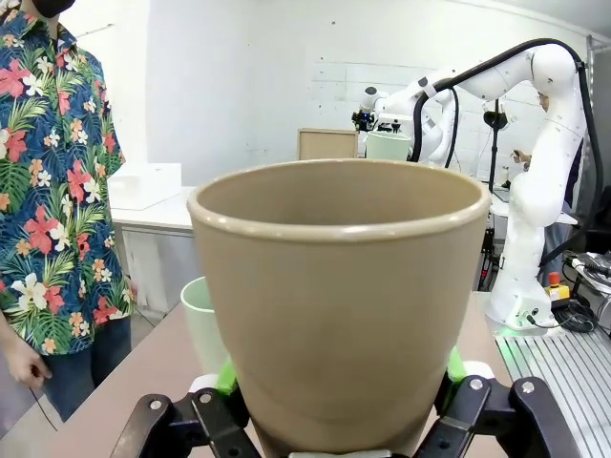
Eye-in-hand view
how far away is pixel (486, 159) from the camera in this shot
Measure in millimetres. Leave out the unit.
2880

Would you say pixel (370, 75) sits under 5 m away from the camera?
Yes

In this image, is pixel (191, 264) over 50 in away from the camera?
Yes

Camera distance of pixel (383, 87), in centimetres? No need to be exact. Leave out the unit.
331

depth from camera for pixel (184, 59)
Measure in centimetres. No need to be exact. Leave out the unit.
204

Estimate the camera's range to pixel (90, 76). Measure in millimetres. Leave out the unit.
593

